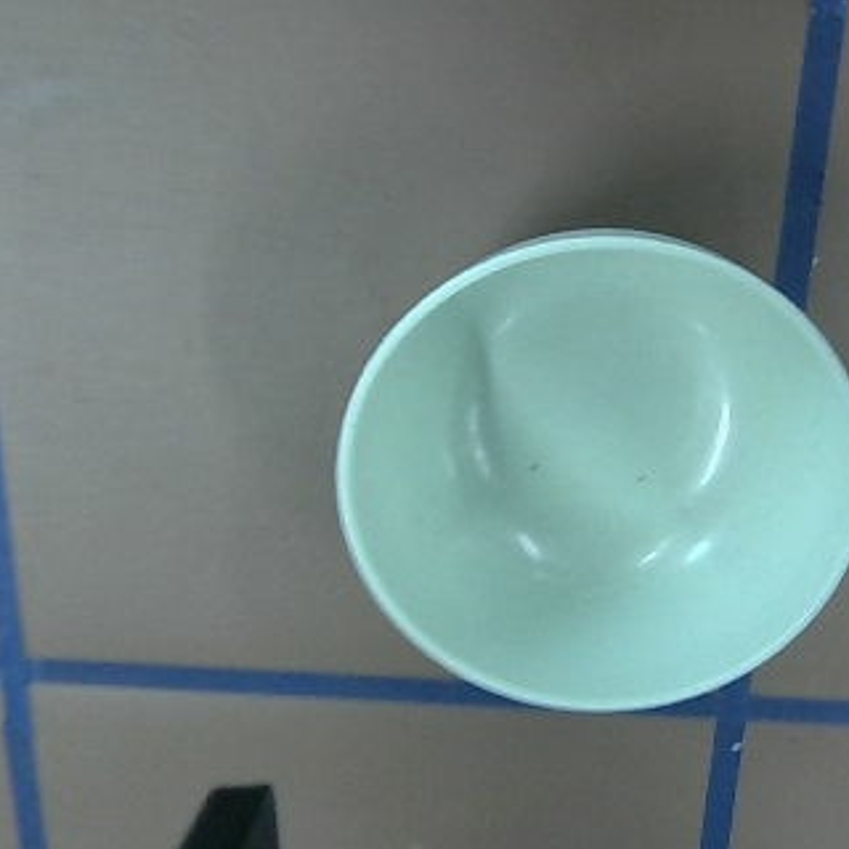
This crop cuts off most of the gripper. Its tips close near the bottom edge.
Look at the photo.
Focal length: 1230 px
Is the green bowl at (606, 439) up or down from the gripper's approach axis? up
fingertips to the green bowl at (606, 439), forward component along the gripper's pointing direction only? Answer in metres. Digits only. 0.17
